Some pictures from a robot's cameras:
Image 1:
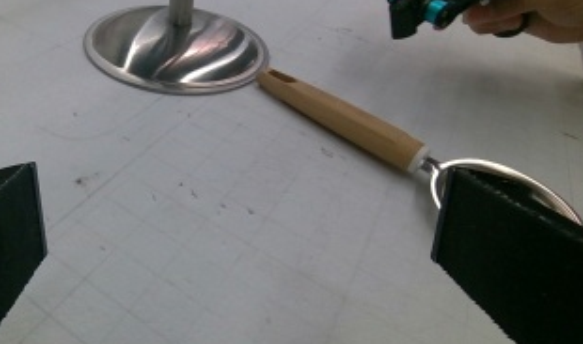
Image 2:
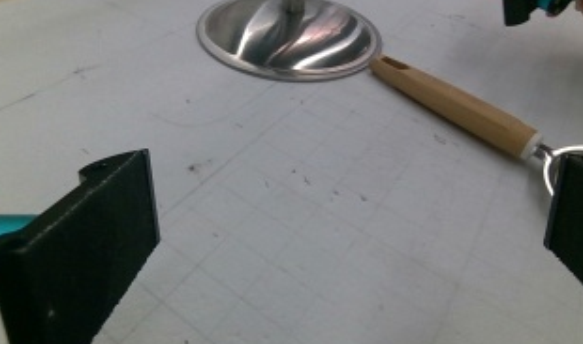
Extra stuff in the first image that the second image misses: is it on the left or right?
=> Right.
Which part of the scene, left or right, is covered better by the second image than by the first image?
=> Left.
